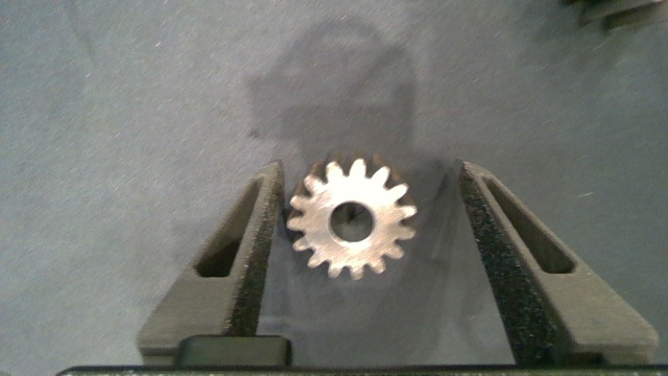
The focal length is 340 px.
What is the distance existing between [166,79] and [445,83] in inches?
3.99

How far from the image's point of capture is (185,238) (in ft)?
0.47

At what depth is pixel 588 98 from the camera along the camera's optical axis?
123 mm

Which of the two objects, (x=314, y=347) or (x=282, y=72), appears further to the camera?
(x=314, y=347)

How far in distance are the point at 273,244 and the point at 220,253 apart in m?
0.06

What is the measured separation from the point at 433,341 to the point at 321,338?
5.1 cm

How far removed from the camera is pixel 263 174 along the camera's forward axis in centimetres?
11.1

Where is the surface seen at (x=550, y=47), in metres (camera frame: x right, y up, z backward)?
(0.075, 0.050, -0.119)

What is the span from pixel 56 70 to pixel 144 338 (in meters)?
0.11

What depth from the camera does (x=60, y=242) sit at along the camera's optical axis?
0.14 metres

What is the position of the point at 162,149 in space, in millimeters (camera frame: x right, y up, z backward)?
(-68, 15, -131)

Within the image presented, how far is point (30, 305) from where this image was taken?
0.497ft

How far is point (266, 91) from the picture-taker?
0.12m

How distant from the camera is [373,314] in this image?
0.15m

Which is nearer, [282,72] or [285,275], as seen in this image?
[282,72]

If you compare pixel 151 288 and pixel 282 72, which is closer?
pixel 282 72

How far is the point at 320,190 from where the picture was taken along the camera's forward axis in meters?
0.10

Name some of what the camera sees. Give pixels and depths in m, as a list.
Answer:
- smaller gear (351, 218): 0.124 m
